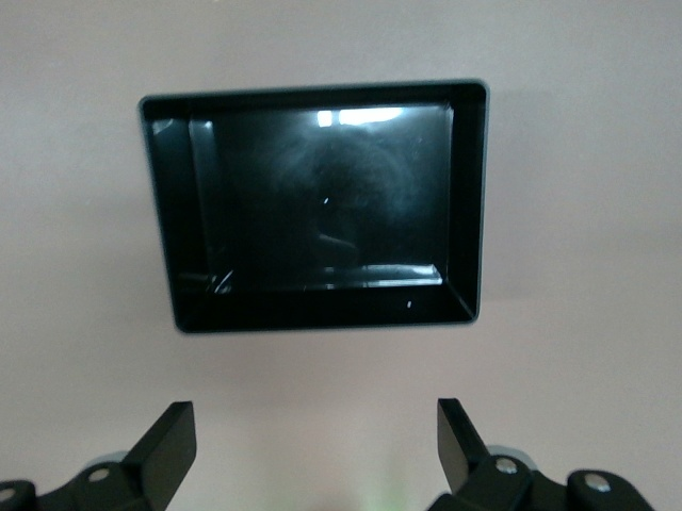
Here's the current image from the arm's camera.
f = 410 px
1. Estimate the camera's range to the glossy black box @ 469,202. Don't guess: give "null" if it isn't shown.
Its depth is about 17.1 inches.
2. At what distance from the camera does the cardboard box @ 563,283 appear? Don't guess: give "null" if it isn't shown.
null
